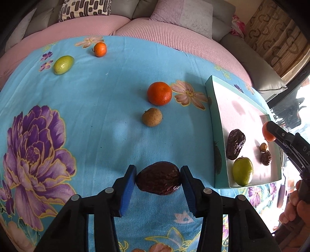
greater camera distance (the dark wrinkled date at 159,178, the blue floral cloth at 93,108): blue floral cloth
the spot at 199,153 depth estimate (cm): 17
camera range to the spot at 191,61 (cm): 28
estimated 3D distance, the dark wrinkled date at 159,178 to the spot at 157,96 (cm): 12
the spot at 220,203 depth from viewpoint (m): 0.06
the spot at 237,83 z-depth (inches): 13
